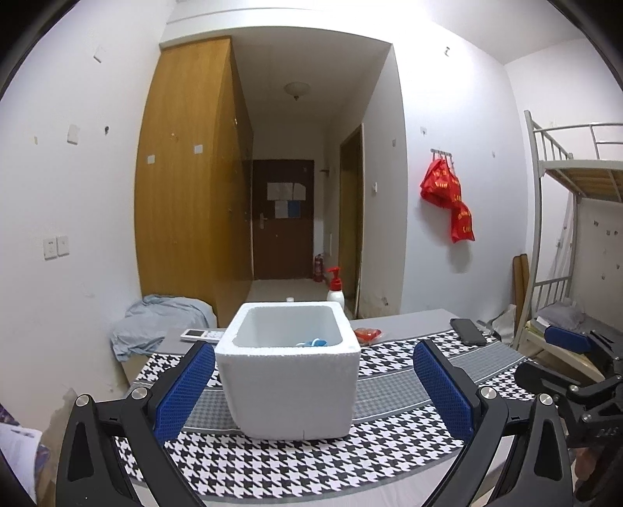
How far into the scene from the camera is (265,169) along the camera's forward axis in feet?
12.161

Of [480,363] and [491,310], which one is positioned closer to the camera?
[480,363]

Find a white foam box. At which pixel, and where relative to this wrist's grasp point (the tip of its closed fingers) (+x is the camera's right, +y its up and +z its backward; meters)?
(288, 371), offset (-0.028, -0.080, -0.130)

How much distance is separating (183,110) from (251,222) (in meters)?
2.713

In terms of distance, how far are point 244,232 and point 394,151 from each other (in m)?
2.229

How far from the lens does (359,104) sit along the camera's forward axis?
2043 mm

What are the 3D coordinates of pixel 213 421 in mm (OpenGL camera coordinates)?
(-164, -246, -315)

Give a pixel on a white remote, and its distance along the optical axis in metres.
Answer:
[203,334], 0.579 metres

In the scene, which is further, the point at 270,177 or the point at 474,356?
the point at 270,177

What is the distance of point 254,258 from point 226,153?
2441mm

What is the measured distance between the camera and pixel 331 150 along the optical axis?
10.594 feet

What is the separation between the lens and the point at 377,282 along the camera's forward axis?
199.8cm

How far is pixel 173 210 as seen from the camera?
1323 mm

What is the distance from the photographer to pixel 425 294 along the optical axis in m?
1.617

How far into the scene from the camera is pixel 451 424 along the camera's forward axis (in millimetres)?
65

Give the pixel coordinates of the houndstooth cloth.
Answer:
[292,468]

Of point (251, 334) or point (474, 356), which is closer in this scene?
point (251, 334)

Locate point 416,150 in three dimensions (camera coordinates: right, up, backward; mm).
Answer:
(705, 829, -1383)

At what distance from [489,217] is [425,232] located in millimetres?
743

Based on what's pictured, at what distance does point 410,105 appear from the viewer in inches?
51.32
